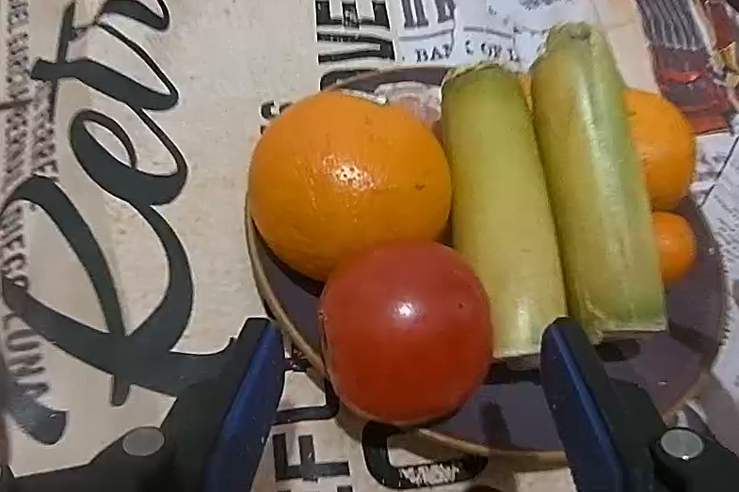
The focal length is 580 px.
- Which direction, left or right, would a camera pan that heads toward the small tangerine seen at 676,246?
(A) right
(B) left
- (A) right
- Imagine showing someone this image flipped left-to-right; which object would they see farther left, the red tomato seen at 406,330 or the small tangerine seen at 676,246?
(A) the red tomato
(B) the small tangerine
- (B) the small tangerine
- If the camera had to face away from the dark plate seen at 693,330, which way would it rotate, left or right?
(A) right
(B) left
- (B) left
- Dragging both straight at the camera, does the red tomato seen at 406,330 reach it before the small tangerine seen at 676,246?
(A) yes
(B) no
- (A) yes
